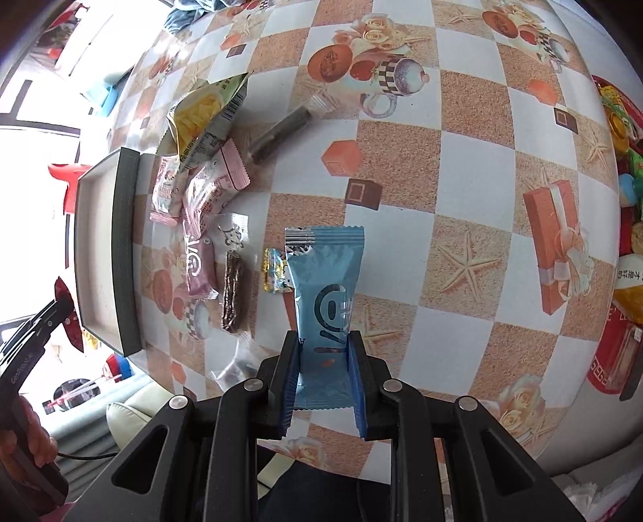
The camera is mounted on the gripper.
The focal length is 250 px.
Question: Does the point at (517,365) appear deeper in the image than the point at (373,453)?
Answer: Nope

Question: Looking at this photo, what's the depth of the point at (191,351) (cm)?
Answer: Approx. 25.2 centimeters

Question: Give the depth of the point at (528,321) relative to the camera. [cm]
Answer: Approx. 14.0 centimeters

Question: dist the point at (517,365) to the point at (510,406) (cm)?
Answer: Approx. 4.3 centimeters

Question: Estimate how far from the lens the point at (490,261) is. [cm]
Answer: Approx. 14.8 centimeters

Question: depth of the point at (300,259)
[cm]
Answer: Approx. 10.3 centimeters

Question: quick q: the point at (510,406) under 10 centimeters from the cam?
Answer: Nope

